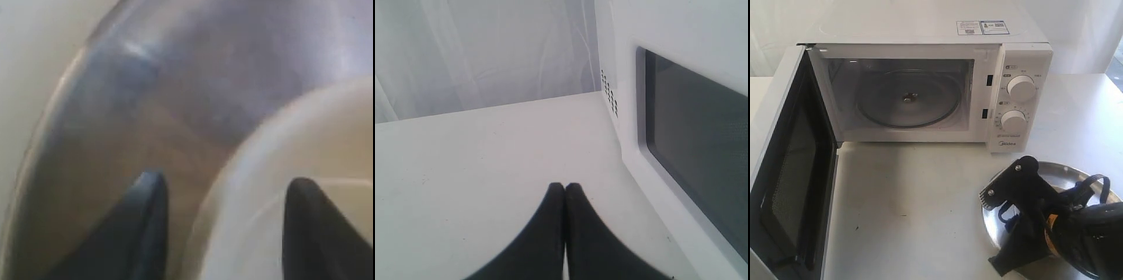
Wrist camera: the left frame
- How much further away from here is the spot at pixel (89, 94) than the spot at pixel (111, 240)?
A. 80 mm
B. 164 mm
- A
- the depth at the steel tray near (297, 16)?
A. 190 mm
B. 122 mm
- A
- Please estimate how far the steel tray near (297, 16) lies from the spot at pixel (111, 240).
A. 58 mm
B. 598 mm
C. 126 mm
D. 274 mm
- C
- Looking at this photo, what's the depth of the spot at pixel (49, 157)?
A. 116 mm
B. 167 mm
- B
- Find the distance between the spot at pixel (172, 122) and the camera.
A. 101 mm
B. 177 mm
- B
